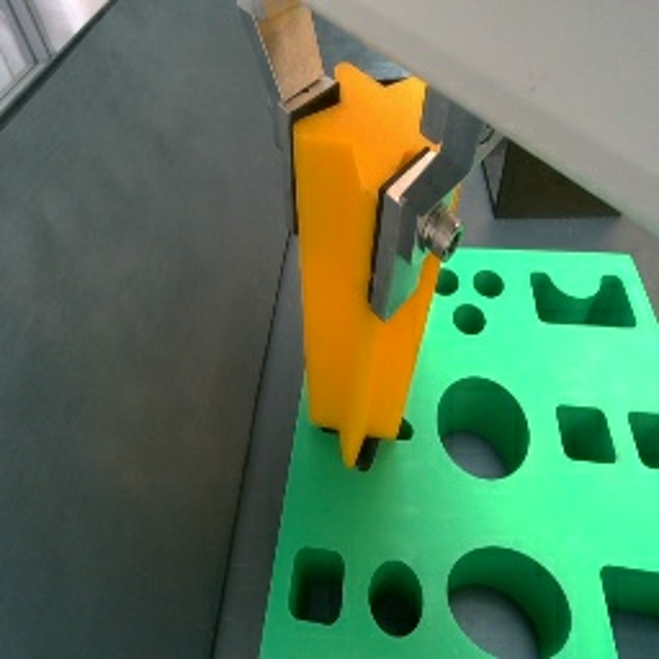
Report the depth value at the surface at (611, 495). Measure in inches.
Roughly 8.3 in.

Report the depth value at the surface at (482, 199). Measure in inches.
Roughly 16.6 in.

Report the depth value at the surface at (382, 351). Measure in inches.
Roughly 7.1 in.

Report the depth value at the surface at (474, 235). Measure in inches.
Roughly 15.6 in.

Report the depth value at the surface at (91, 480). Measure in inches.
Roughly 8.6 in.

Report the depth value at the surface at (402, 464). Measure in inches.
Roughly 9.1 in.

